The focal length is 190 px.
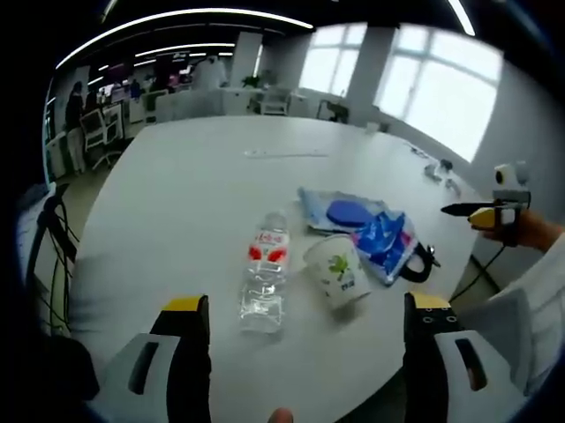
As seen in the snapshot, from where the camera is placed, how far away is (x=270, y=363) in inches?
6.17

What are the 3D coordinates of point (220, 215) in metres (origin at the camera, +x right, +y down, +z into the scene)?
(-0.141, -0.003, 0.311)

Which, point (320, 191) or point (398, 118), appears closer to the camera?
point (320, 191)

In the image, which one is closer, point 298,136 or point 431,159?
point 298,136

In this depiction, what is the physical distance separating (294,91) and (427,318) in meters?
3.76

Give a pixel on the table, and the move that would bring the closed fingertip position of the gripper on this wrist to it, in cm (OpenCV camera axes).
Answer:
(194, 194), offset (-21.2, -9.7, 21.4)

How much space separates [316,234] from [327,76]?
395.7 centimetres

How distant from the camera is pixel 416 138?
80.19 inches

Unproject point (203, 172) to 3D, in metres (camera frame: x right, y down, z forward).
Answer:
(-0.235, -0.110, 0.404)

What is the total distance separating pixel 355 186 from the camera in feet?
1.65

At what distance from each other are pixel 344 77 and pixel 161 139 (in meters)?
3.41

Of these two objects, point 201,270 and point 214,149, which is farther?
point 214,149

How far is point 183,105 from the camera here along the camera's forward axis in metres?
0.76

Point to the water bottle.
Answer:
(265, 269)

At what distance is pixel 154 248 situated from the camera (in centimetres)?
22.3

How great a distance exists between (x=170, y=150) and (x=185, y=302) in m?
0.58

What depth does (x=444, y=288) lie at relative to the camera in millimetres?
277

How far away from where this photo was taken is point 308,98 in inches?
125.89

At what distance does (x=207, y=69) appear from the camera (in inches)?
65.53
